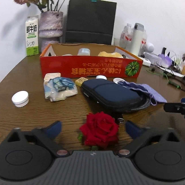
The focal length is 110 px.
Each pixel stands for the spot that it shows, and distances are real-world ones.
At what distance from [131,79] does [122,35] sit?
1.429ft

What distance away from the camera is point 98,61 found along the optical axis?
0.958 feet

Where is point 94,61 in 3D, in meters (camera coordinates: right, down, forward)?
(0.007, -0.087, 0.288)

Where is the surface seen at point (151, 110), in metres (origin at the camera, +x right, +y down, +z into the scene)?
(0.143, 0.043, 0.224)

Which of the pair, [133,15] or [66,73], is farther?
[133,15]

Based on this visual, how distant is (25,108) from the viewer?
19.1 cm

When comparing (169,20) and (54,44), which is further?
(169,20)

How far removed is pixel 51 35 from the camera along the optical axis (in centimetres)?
44.9

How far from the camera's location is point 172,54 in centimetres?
77.5

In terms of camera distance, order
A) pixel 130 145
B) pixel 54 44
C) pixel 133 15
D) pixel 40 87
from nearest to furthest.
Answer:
pixel 130 145 < pixel 40 87 < pixel 54 44 < pixel 133 15

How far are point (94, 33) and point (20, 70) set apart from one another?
404 millimetres

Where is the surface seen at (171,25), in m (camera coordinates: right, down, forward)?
(0.707, -0.606, 0.603)

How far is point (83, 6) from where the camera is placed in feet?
1.362

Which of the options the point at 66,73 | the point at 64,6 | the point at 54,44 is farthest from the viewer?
the point at 64,6

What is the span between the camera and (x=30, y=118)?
171mm

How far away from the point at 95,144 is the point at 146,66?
1.779 feet

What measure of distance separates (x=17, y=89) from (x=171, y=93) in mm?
501

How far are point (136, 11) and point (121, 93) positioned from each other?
72.3 cm

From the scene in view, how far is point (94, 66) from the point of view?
29.8 cm

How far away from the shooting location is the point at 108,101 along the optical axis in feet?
0.519

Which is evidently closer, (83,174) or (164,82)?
(83,174)

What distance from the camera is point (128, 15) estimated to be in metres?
0.549

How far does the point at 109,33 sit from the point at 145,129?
55.3 centimetres
